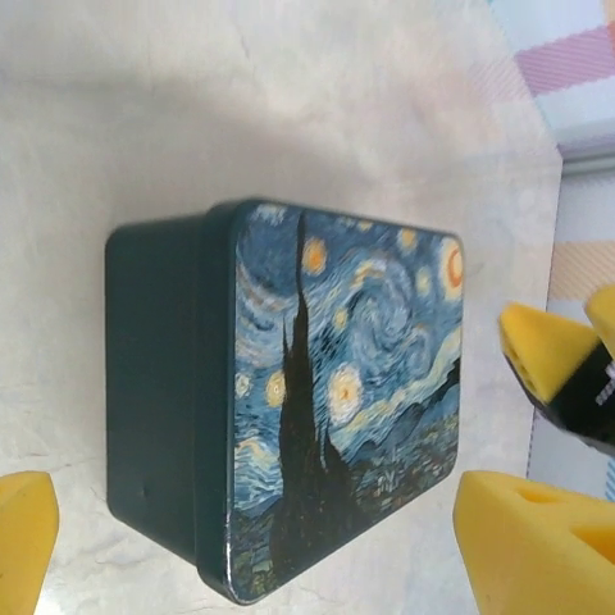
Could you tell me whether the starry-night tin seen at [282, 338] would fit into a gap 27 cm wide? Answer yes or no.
yes
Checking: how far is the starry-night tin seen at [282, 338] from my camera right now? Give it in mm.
about 163 mm
